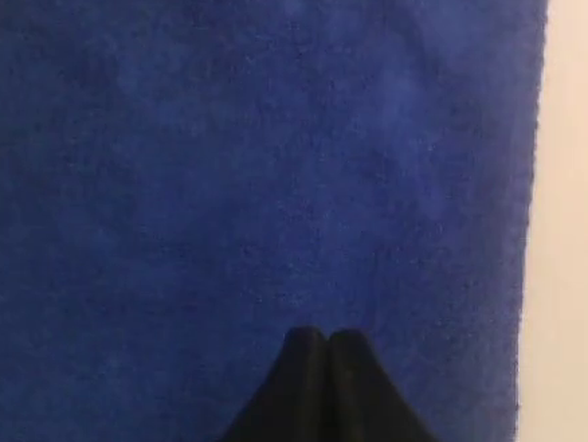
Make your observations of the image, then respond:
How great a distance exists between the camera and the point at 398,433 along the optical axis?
0.272 ft

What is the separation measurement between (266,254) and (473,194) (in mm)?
45

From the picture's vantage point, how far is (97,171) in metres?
0.134

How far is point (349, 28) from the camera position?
0.134m

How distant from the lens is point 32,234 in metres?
0.134

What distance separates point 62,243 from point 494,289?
0.089m

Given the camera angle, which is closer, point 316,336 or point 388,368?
point 316,336

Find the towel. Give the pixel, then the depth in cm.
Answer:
(207, 155), 13.5 cm

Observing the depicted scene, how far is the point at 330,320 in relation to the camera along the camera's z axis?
0.455ft

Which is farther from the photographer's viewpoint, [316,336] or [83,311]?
[83,311]

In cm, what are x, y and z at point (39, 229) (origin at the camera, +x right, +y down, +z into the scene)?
(-5.0, 0.2, 13.4)

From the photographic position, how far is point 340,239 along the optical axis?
0.451 feet

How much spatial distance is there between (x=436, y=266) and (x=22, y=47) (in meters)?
0.094

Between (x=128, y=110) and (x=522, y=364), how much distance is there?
0.098 metres

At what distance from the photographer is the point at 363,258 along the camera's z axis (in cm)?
13.8

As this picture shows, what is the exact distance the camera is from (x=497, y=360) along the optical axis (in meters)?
0.141

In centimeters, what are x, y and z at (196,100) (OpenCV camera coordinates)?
(-2.0, -2.4, 13.4)
